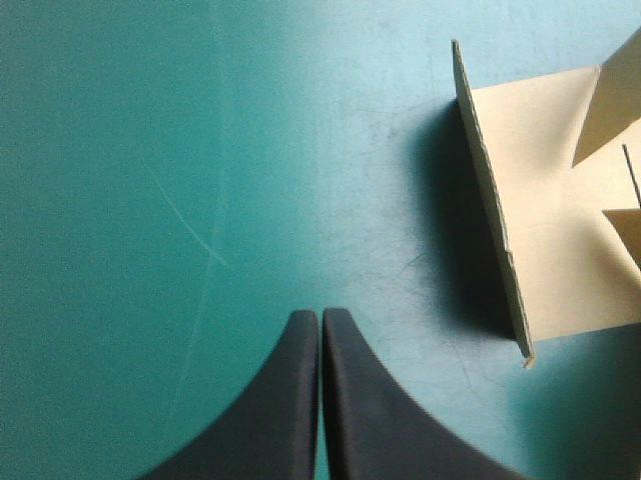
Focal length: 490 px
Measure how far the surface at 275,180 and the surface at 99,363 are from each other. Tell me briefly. They're about 6.6 inches apart.
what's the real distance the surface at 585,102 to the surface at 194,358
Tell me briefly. roughly 12.6 inches
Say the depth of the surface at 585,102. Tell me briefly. Depth: 13.7 inches.
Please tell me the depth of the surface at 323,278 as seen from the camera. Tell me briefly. 13.2 inches or so.
